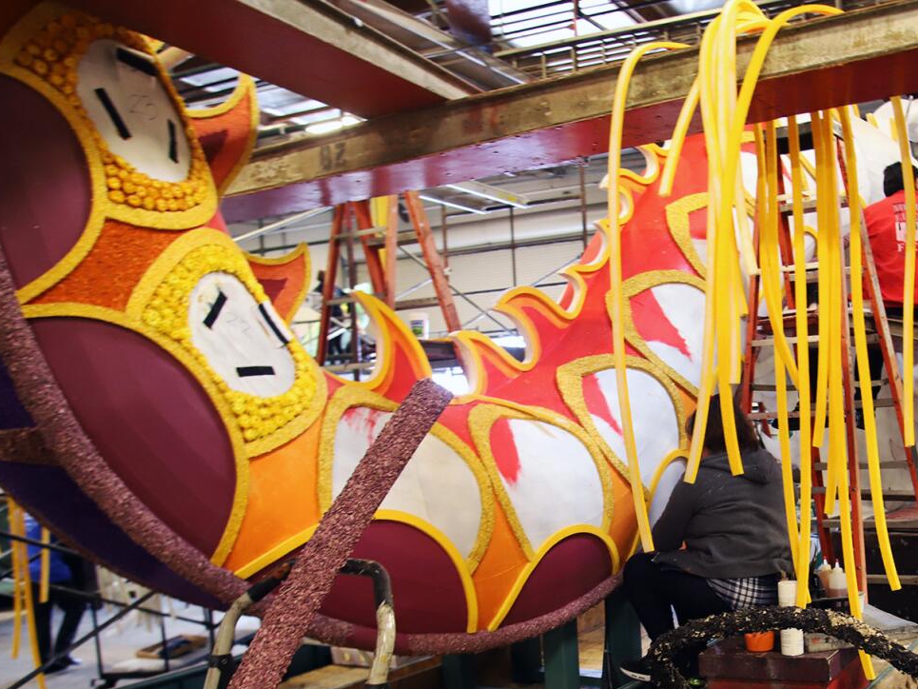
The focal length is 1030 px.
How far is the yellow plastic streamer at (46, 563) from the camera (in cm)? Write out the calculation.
Edge pixels: (46, 529), (43, 601)
Real size ≈ 30.0 cm
Apparent size = √((46 − 43)² + (601 − 529)²) = 72 px
Distance from the camera = focal length × real size ÷ apparent size = 1030 × 30.0 ÷ 72 = 429.2 cm
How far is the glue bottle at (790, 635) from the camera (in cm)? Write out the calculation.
Edge pixels: (789, 579), (792, 657)
Real size ≈ 25.4 cm
Apparent size = √((792 − 789)² + (657 − 579)²) = 78 px
Distance from the camera = focal length × real size ÷ apparent size = 1030 × 25.4 ÷ 78 = 335.4 cm
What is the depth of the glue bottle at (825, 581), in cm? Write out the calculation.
Edge pixels: (825, 561), (824, 595)
Real size ≈ 12.8 cm
Apparent size = √((825 − 824)² + (595 − 561)²) = 34 px
Distance from the camera = focal length × real size ÷ apparent size = 1030 × 12.8 ÷ 34 = 387.8 cm
